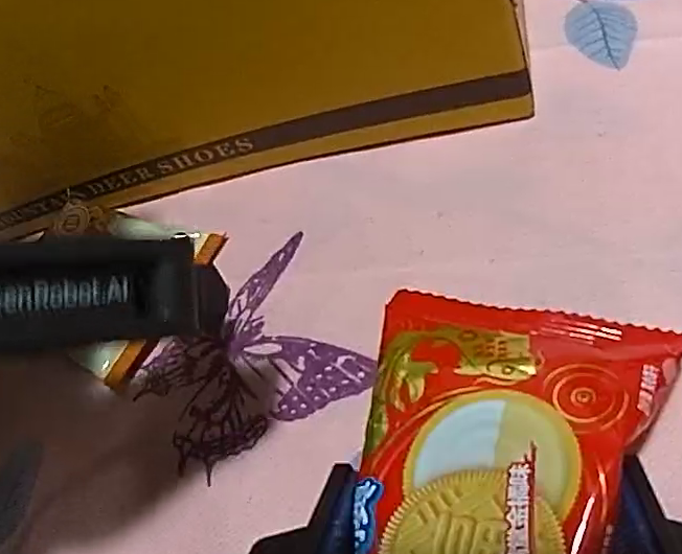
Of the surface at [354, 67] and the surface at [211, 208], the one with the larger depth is the surface at [211, 208].
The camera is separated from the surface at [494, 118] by 19.0 cm.
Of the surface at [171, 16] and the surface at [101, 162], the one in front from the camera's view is the surface at [171, 16].
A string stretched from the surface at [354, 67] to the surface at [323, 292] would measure 6.6 cm.
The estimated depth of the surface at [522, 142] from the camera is 18.3 cm.
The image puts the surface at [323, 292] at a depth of 17.8 cm.
